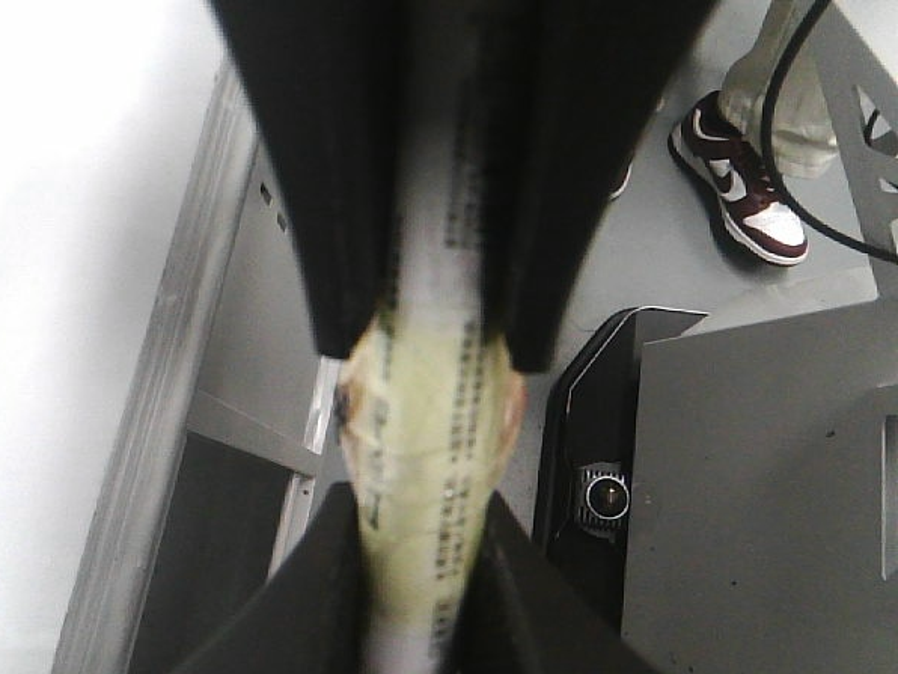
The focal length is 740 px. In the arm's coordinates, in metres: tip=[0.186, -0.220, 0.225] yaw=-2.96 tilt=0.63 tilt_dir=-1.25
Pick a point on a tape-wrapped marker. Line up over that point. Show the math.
Tape-wrapped marker: pixel (430, 498)
Spot straight below the gripper: (414, 543)
Gap right in the image ≈ 0.004 m
Gap up in the image ≈ 0.005 m
Image right, in the arm's axes = (cos(yaw), sin(yaw)) = (cos(-2.96), sin(-2.96)) = (-0.984, -0.181)
Image up, in the arm's axes = (-sin(yaw), cos(yaw)) = (0.181, -0.984)
Move = gap right * image right + gap up * image up = 0.004 * (-0.984, -0.181) + 0.005 * (0.181, -0.984) = (-0.003, -0.006) m
Target = tip + move = (0.186, -0.220) + (-0.003, -0.006) = (0.183, -0.226) m
Distance to move = sqrt((-0.003)^2 + (-0.006)^2) = 0.007 m
Lined up to begin with (within 0.02 m)? 0.007 < 0.02, so yes
